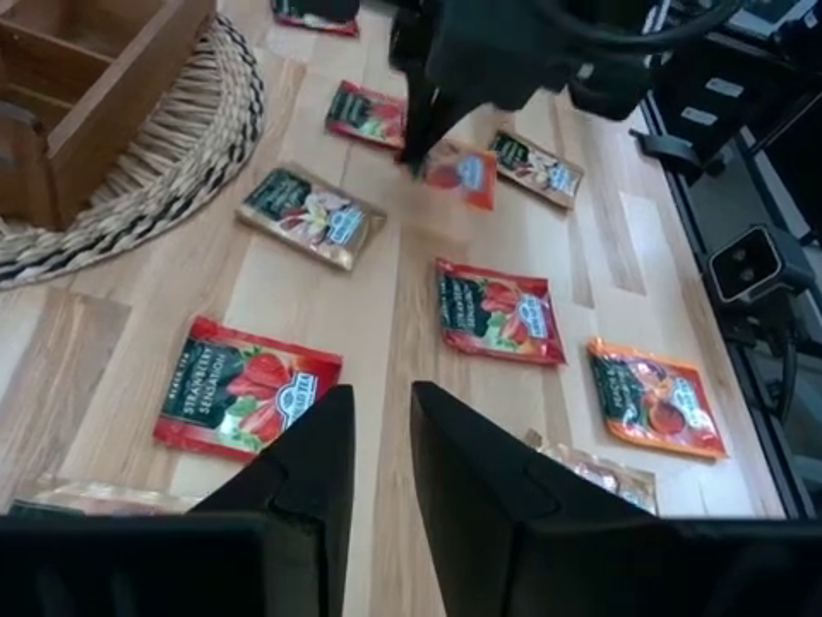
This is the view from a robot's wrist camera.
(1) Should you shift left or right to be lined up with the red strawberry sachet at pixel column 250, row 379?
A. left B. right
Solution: A
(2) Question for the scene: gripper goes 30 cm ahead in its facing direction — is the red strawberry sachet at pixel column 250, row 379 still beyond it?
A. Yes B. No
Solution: B
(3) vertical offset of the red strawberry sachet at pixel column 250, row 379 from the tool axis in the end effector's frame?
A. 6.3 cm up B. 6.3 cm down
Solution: B
